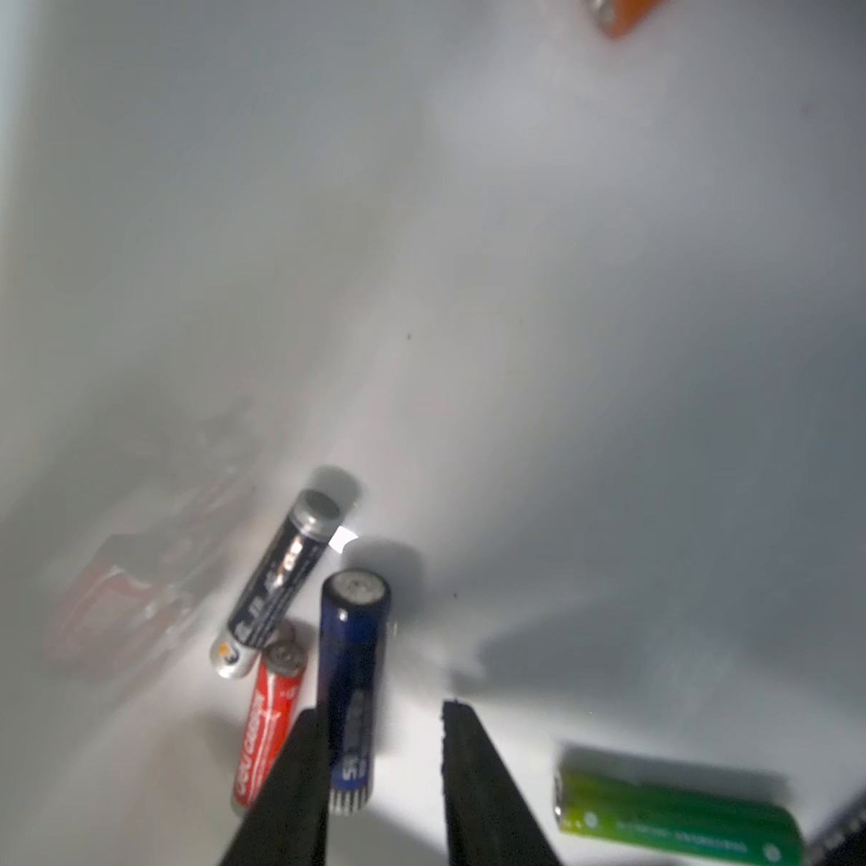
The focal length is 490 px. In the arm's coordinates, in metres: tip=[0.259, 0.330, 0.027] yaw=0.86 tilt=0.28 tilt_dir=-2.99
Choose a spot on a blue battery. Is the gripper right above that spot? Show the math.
Blue battery: at (354, 611)
Where the gripper would land: (375, 711)
Offset right in the image ≈ -0.005 m
Offset up in the image ≈ 0.021 m
Image right, in the arm's axes = (cos(yaw), sin(yaw)) = (cos(0.86), sin(0.86)) = (0.652, 0.758)
Image up, in the arm's axes = (-sin(yaw), cos(yaw)) = (-0.758, 0.652)
Move = offset right × image right + offset up × image up = -0.005 × (0.652, 0.758) + 0.021 × (-0.758, 0.652) = (-0.019, 0.010) m
New position = tip + move = (0.259, 0.330) + (-0.019, 0.010) = (0.240, 0.340) m
Length of the move = √((-0.019)² + 0.010²) = 0.021 m
Lined up (within 0.02 m)? 0.021 ≥ 0.02, so no
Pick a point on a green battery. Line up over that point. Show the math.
Green battery: at (672, 819)
Where the gripper would land: (375, 711)
Offset right in the image ≈ 0.059 m
Offset up in the image ≈ -0.018 m
Image right, in the arm's axes = (cos(yaw), sin(yaw)) = (cos(0.86), sin(0.86)) = (0.652, 0.758)
Image up, in the arm's axes = (-sin(yaw), cos(yaw)) = (-0.758, 0.652)
Move = offset right × image right + offset up × image up = 0.059 × (0.652, 0.758) + (-0.018) × (-0.758, 0.652) = (0.052, 0.033) m
New position = tip + move = (0.259, 0.330) + (0.052, 0.033) = (0.311, 0.363) m
Length of the move = √(0.052² + 0.033²) = 0.062 m
Already lined up (within 0.02 m)? 0.062 ≥ 0.02, so no
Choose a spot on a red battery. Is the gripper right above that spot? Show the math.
Red battery: at (282, 657)
Where the gripper would land: (375, 711)
Offset right in the image ≈ -0.021 m
Offset up in the image ≈ 0.006 m
Image right, in the arm's axes = (cos(yaw), sin(yaw)) = (cos(0.86), sin(0.86)) = (0.652, 0.758)
Image up, in the arm's axes = (-sin(yaw), cos(yaw)) = (-0.758, 0.652)
Move = offset right × image right + offset up × image up = -0.021 × (0.652, 0.758) + 0.006 × (-0.758, 0.652) = (-0.018, -0.012) m
New position = tip + move = (0.259, 0.330) + (-0.018, -0.012) = (0.241, 0.318) m
Length of the move = √((-0.018)² + (-0.012)²) = 0.022 m
Lined up (within 0.02 m)? 0.022 ≥ 0.02, so no
